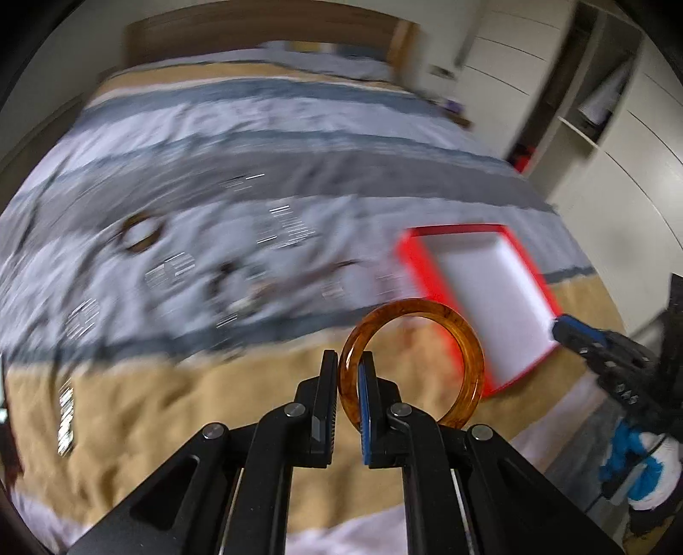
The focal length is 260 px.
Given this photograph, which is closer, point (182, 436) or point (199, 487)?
point (199, 487)

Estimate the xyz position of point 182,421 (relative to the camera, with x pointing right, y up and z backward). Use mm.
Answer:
(-134, -107, -165)

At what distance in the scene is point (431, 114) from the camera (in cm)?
85.8

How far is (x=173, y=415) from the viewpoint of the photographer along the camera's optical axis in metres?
0.166

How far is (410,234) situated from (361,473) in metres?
0.251

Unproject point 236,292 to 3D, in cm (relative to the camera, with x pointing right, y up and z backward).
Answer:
(-10.9, -0.2, -24.4)

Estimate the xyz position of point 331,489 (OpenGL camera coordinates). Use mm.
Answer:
(-12, -152, -160)

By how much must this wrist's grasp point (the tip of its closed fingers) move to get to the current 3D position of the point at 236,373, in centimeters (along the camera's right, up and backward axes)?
(-9.3, -3.5, -7.1)

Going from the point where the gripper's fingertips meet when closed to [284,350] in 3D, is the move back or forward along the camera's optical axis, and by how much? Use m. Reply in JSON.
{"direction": "forward", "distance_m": 0.094}

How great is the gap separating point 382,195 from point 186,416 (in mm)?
386

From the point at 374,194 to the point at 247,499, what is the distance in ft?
1.335

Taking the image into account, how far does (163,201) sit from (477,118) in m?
1.961

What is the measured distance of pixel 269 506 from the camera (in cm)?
3.7

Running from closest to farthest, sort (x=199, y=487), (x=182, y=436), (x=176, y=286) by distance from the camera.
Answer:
(x=199, y=487)
(x=182, y=436)
(x=176, y=286)

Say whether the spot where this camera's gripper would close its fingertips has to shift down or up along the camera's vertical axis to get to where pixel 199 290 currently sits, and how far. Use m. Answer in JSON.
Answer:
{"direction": "up", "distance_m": 0.036}

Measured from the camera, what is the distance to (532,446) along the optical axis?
0.211 meters

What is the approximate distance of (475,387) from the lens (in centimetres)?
11.3

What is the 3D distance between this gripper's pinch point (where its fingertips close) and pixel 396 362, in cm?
12.7

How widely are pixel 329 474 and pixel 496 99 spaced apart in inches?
79.27

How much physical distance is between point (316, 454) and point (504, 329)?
321 millimetres

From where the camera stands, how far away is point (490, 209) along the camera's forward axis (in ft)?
1.504

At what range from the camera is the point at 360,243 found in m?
0.325

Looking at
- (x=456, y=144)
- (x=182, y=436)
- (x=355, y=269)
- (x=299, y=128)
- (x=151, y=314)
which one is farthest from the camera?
(x=456, y=144)

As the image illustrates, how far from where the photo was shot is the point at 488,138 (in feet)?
4.509

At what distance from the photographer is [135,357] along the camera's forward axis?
0.181 metres

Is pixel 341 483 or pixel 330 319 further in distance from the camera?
pixel 330 319

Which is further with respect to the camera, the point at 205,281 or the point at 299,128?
the point at 299,128
